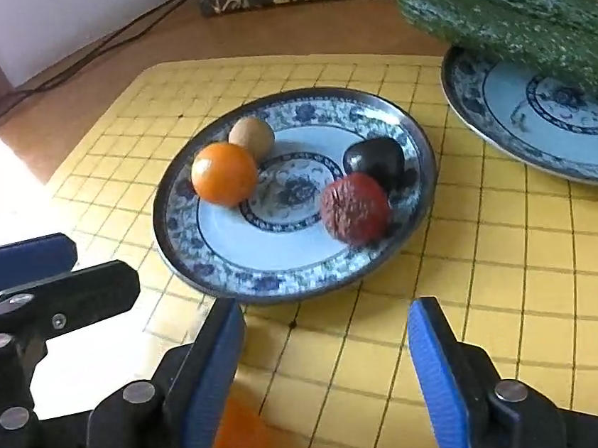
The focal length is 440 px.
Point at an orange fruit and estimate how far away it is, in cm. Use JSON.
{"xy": [238, 444], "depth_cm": 12.4}
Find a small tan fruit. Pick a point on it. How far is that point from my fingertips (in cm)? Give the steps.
Where the fingertips would meet: pixel (332, 316), depth ≈ 12.9 cm
Small tan fruit: pixel (251, 136), depth ≈ 23.3 cm
Ahead = object depth − fingertip depth = 23.3 − 12.9 = 10.4 cm
Right of the fingertips ≈ -4.3 cm
Down from the fingertips ≈ -6.9 cm
Straight-line distance = √(ahead² + right² + down²) = √(10.4² + (-4.3)² + (-6.9)²) = 13.2 cm
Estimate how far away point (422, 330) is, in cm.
10.3
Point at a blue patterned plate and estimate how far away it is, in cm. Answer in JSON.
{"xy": [256, 273], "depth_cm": 19.5}
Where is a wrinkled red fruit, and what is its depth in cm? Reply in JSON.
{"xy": [354, 209], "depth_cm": 17.9}
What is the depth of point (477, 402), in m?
0.073
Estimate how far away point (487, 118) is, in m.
0.234
